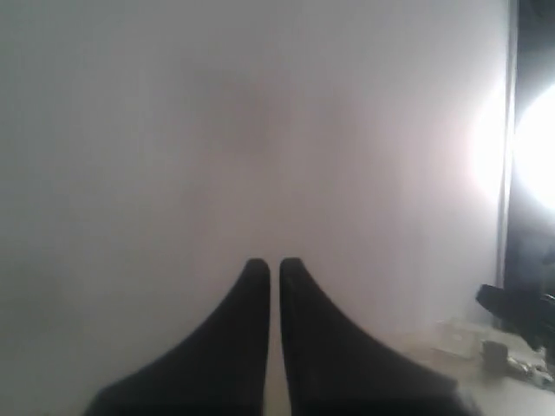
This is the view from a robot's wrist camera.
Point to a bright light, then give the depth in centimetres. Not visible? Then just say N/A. (532, 147), 183.4 centimeters
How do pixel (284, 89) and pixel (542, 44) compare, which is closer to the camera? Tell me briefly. Pixel (284, 89), I think.
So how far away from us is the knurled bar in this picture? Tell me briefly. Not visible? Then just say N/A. N/A
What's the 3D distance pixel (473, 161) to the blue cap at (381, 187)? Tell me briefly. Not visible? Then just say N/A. N/A
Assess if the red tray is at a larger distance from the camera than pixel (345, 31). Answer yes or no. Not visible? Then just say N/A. N/A
